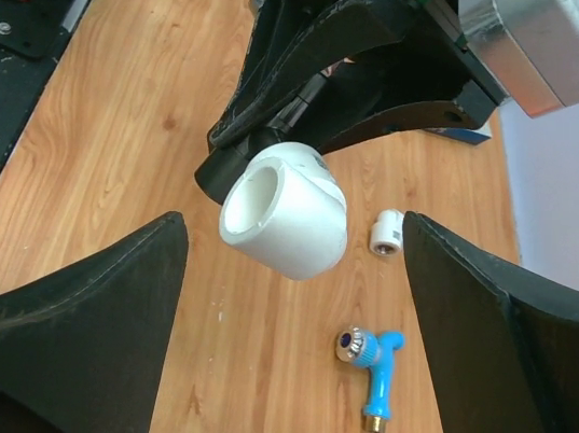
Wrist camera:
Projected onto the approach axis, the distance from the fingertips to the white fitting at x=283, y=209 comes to 10 mm.
